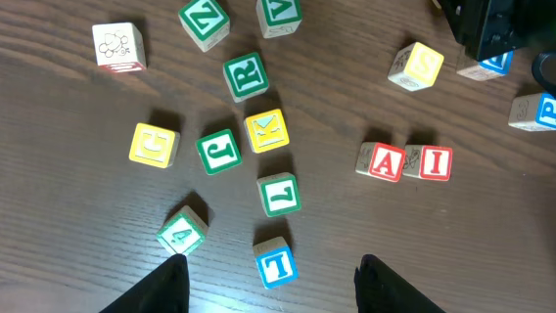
Between pixel (253, 1) and pixel (552, 185), the greater distance from the camera belongs to pixel (552, 185).
Between pixel (250, 69) and pixel (354, 241), the more distant from the lens is pixel (354, 241).
In the real scene, pixel (212, 24) and pixel (87, 301) are separated by 25.9 centimetres, point to point.
In this image, the depth of pixel (212, 24) is roughly 24.9 centimetres.
Relative to the camera, pixel (87, 301) sits at a depth of 27.1 centimetres.
